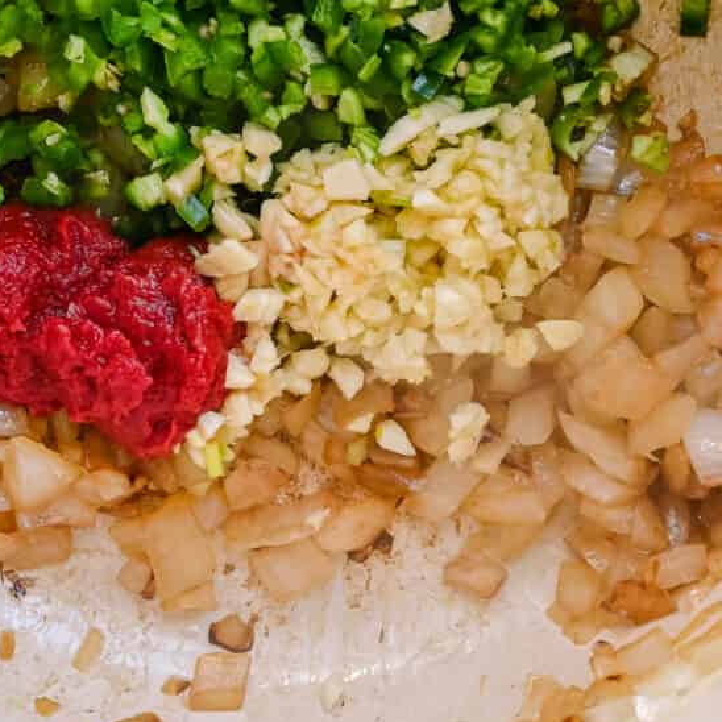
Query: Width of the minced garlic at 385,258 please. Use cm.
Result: 7.8 centimeters
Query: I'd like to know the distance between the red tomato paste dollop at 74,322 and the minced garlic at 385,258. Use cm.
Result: 5.5 centimeters
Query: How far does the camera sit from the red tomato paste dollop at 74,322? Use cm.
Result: 44.1 centimeters
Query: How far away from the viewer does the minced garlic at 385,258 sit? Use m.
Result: 0.448 meters
